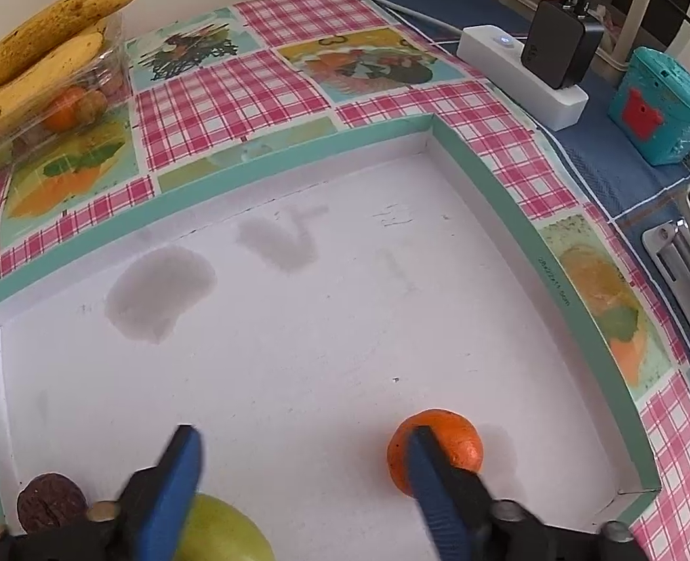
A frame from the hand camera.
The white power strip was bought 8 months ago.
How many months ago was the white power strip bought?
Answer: The white power strip was bought 8 months ago.
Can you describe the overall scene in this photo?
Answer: A shallow white tray with a green rim sits on a pink checked tablecloth printed with fruit pictures, and it holds a few pieces of fruit. The dark tips of a gripper reach in from the bottom edge. Bananas, a clear container of fruit and a white power strip are around the tray.
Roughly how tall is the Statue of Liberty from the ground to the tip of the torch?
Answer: It is about 93 meters tall, including its pedestal.
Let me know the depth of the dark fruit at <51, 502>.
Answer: about 11.1 cm
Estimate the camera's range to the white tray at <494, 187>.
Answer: about 19.7 cm
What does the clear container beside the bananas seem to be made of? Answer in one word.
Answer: Plastic
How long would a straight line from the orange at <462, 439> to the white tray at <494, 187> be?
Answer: about 12.8 cm
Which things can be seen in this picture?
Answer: There are an orange fruit, a green fruit, a dark wrinkled fruit, a tray, bananas, a clear container, a power strip with a black plug, a teal container and a patterned tablecloth.
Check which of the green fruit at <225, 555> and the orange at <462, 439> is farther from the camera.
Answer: the orange
